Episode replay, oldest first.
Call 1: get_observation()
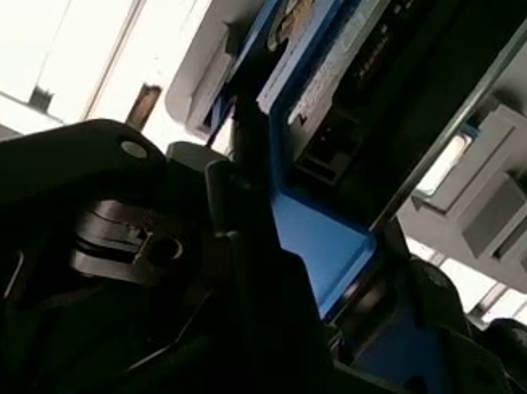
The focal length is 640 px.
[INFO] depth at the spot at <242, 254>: 0.09 m.
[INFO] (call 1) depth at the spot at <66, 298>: 0.10 m.
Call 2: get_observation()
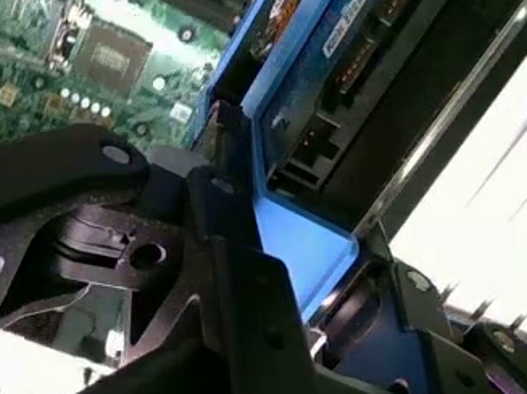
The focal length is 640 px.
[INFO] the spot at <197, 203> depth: 0.11 m.
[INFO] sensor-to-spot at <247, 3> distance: 0.41 m.
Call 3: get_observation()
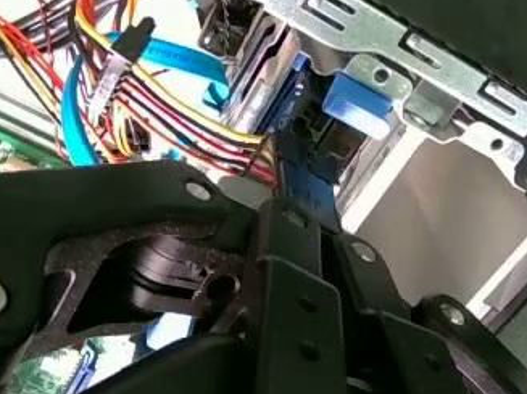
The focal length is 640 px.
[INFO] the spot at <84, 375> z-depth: 0.39 m.
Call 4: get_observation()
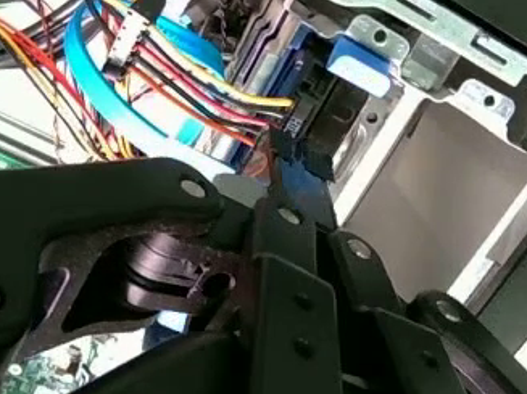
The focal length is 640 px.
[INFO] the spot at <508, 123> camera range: 0.18 m.
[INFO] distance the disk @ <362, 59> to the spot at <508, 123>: 0.05 m.
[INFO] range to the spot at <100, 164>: 0.10 m.
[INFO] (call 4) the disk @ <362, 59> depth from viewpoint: 0.17 m.
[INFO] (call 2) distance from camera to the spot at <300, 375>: 0.08 m.
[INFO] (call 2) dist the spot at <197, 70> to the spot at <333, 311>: 0.33 m.
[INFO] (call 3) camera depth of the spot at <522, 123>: 0.15 m.
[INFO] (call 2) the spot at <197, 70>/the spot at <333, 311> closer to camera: The spot at <333, 311>.
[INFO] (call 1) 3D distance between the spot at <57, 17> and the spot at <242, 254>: 0.20 m.
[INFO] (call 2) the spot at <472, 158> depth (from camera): 0.50 m.
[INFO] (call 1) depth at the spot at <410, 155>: 0.13 m.
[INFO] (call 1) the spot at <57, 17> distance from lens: 0.25 m.
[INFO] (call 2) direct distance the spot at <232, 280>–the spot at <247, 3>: 0.35 m.
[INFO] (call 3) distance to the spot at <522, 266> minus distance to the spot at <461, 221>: -0.07 m.
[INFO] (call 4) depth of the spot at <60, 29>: 0.26 m.
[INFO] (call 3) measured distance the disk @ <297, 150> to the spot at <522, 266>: 0.07 m.
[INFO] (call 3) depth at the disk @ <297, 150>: 0.16 m.
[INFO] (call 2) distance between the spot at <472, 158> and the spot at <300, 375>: 0.45 m.
